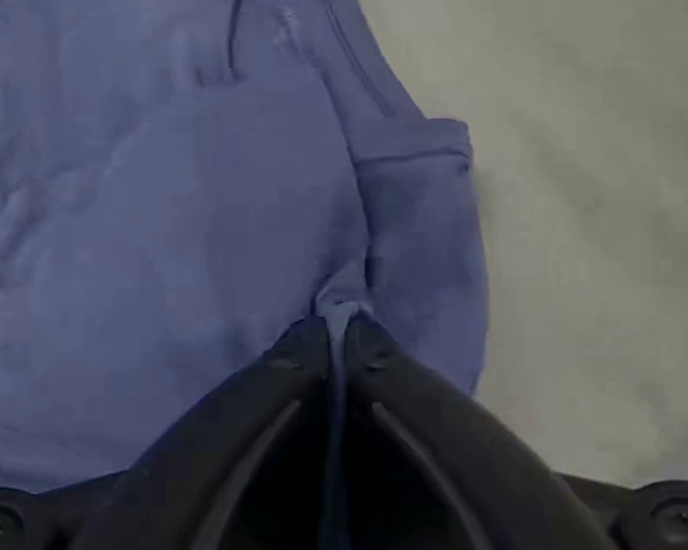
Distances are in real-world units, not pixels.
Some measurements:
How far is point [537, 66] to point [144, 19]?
204 millimeters

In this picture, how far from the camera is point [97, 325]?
185 millimeters

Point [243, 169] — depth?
183 millimeters

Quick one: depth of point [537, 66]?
194 millimeters

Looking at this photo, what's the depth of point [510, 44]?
198 millimeters

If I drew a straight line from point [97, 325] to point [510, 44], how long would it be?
218 millimeters

